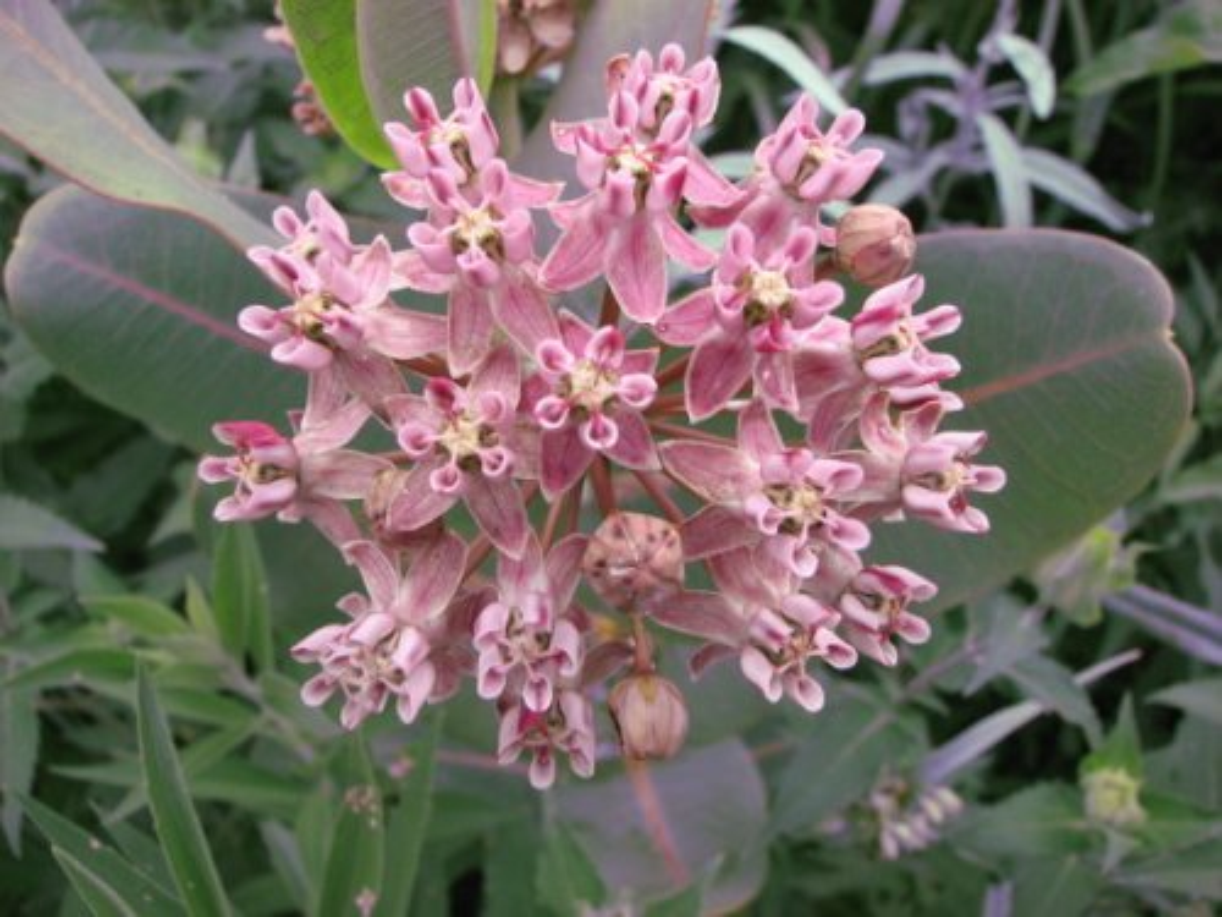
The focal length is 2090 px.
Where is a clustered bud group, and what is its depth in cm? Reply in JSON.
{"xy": [604, 421], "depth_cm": 19.6}
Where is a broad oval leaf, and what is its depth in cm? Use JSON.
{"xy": [1047, 392], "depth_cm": 24.1}
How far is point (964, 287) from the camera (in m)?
0.243
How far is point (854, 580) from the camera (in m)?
0.208
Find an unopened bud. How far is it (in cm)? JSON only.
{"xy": [634, 558], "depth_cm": 20.2}
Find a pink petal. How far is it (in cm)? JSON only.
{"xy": [639, 270], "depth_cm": 20.6}
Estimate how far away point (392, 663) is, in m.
0.202
